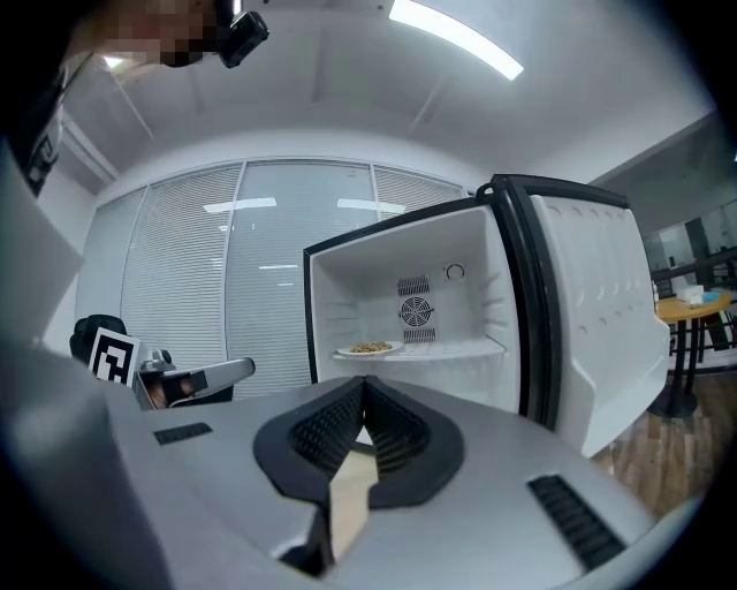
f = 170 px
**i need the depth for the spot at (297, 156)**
approximately 1204 mm

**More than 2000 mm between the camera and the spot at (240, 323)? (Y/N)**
N

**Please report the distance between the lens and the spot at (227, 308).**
approximately 922 mm

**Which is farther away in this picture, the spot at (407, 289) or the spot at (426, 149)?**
the spot at (426, 149)

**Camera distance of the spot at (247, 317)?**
approximately 952 mm

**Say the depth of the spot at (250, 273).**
approximately 1001 mm

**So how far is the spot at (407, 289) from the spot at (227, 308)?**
approximately 1093 mm

